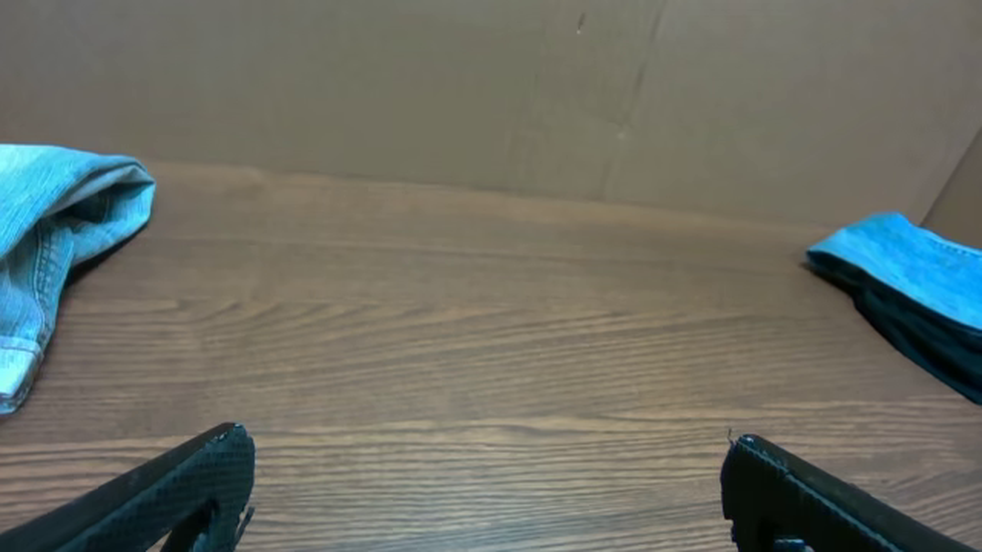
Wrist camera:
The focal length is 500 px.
- how far do I still have to push forward to be even with the denim located at (77, 193)
[metres] No need to be exact. Return JSON.
- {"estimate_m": 0.25}
- Gripper needs to go left or right to reach the denim located at (77, 193)? Return JSON.
- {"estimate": "left"}
